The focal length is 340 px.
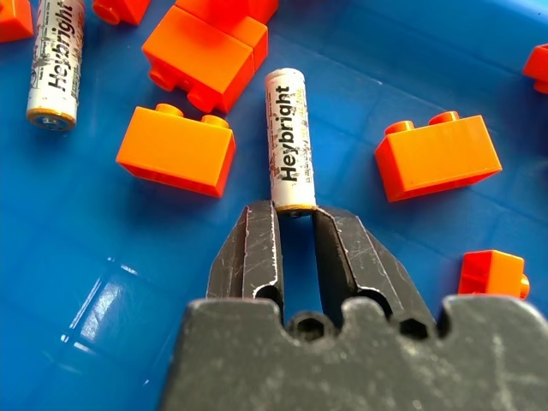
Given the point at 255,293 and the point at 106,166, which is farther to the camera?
the point at 106,166

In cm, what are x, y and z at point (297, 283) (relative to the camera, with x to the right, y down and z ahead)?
(0.9, 2.5, 10.6)

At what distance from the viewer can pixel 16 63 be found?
4.72 inches

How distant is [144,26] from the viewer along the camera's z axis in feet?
0.41

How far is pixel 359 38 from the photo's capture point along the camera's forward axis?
125 millimetres

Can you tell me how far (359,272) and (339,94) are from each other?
0.07 m

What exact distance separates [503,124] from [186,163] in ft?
0.37

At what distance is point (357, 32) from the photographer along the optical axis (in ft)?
0.41

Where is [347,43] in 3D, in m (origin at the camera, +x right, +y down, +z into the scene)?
(0.029, -0.060, 0.124)

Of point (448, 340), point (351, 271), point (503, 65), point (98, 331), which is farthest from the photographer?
point (503, 65)

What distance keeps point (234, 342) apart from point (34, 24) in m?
0.14

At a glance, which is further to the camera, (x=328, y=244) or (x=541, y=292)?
(x=541, y=292)

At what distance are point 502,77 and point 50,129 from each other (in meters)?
0.16

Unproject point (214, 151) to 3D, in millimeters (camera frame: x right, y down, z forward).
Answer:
(-16, -15, 99)

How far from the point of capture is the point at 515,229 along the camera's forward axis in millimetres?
111

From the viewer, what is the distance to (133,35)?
12.3cm

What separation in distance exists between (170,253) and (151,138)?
0.04 meters

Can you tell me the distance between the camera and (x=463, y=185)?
0.363 ft

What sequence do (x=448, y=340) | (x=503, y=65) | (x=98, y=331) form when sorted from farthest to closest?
1. (x=503, y=65)
2. (x=98, y=331)
3. (x=448, y=340)

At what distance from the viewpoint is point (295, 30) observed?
0.407 ft

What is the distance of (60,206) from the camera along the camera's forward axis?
0.359 ft

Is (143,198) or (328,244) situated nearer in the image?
(328,244)

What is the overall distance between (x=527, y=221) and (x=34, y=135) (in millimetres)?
170
